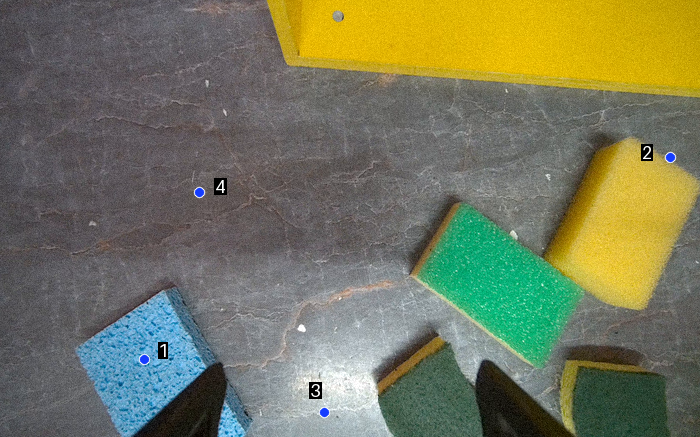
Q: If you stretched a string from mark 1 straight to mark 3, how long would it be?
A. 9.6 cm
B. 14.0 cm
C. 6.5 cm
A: B. 14.0 cm
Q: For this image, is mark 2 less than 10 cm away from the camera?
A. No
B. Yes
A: A. No
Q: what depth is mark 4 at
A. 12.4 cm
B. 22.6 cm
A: B. 22.6 cm
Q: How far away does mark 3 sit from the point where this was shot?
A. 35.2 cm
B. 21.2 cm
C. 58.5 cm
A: B. 21.2 cm
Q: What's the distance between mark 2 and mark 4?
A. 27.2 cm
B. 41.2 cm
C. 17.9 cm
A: B. 41.2 cm
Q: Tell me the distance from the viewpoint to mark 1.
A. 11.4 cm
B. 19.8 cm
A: B. 19.8 cm
